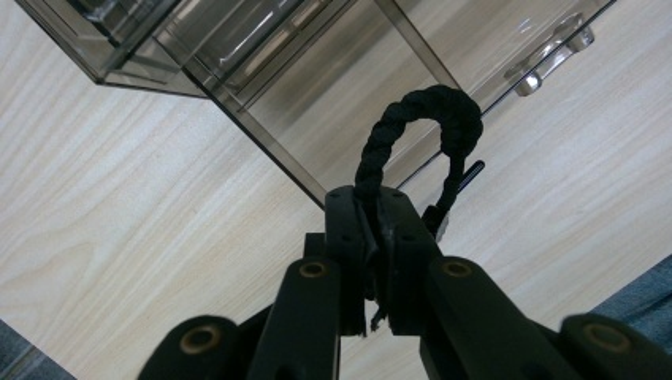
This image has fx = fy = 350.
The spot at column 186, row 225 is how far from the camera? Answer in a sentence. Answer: The spot at column 186, row 225 appears at a camera distance of 19.9 cm.
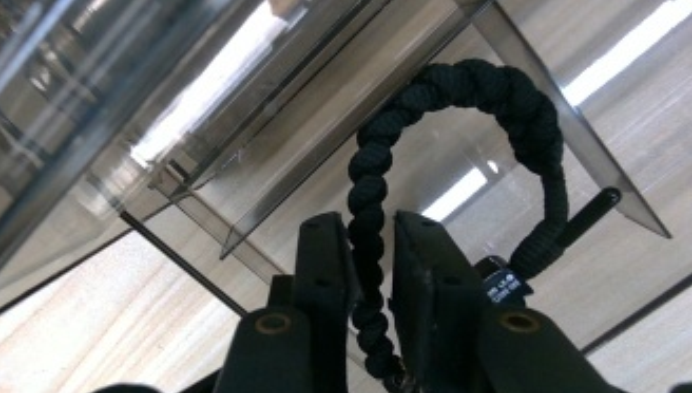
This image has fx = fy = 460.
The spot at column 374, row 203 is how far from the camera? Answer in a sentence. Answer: The spot at column 374, row 203 appears at a camera distance of 9.2 cm.
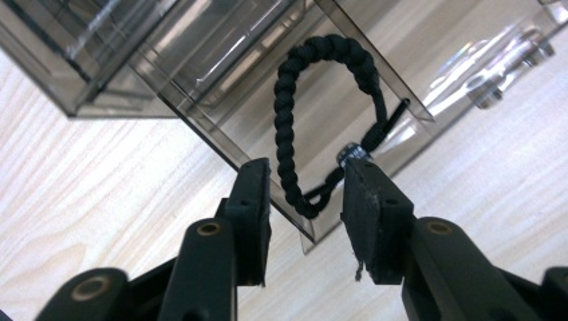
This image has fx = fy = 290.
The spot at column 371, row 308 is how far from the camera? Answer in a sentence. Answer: The spot at column 371, row 308 appears at a camera distance of 18.8 cm.
